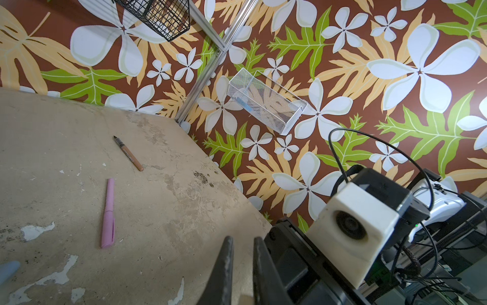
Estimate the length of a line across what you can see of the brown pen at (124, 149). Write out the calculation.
Physical span ≈ 12.0 cm
Opposite edges: (113, 136), (142, 170)
Apparent span = √((142 - 113)² + (170 - 136)²) = 45 px
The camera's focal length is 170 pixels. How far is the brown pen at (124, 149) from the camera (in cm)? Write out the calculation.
Depth = focal length × physical span / apparent span = 170 × 12.0 / 45 = 45.3 cm
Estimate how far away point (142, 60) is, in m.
0.56
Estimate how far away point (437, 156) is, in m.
0.54
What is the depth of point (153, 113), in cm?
74.4
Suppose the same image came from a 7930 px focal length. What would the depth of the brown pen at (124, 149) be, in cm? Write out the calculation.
Depth = focal length × physical span / apparent span = 7930 × 12.0 / 45 = 2114.7 cm
